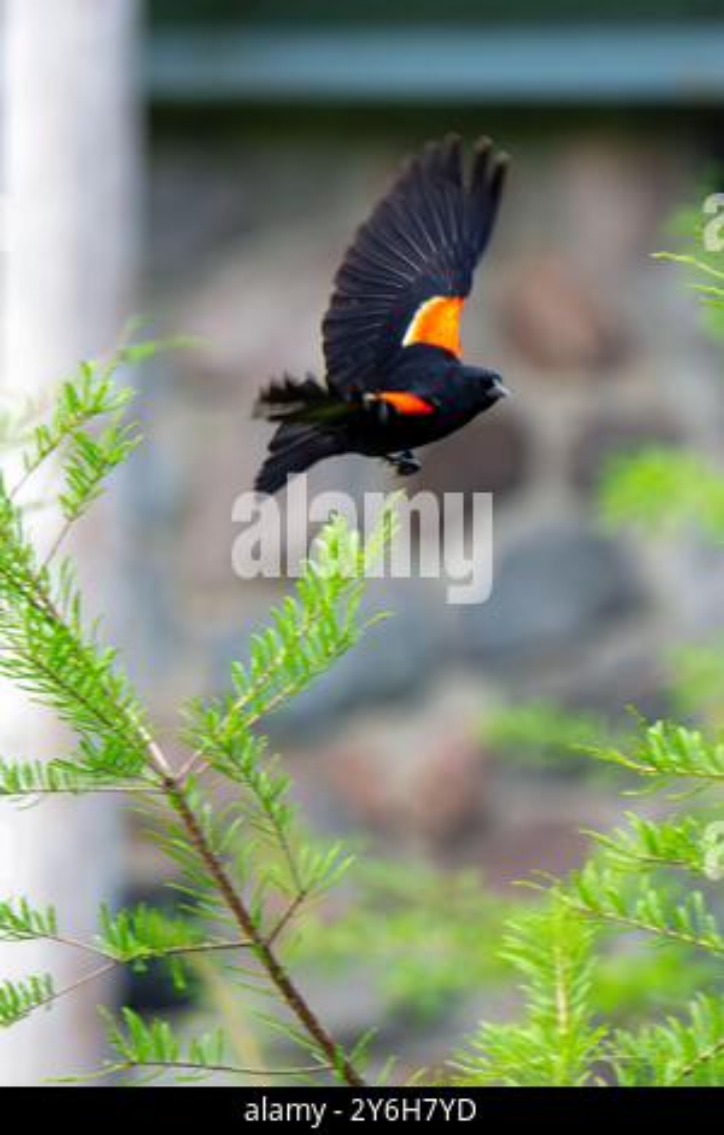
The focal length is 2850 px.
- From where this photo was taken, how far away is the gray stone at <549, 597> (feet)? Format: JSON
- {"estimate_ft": 11.1}
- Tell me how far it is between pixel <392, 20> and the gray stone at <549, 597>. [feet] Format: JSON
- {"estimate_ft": 2.3}
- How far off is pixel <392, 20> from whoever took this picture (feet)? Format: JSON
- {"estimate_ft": 10.5}
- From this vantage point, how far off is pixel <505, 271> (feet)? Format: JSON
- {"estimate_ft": 11.0}
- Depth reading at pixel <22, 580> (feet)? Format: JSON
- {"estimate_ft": 3.2}
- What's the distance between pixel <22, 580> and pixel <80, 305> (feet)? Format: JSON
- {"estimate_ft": 5.5}
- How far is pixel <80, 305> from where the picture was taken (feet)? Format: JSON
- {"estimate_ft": 8.6}
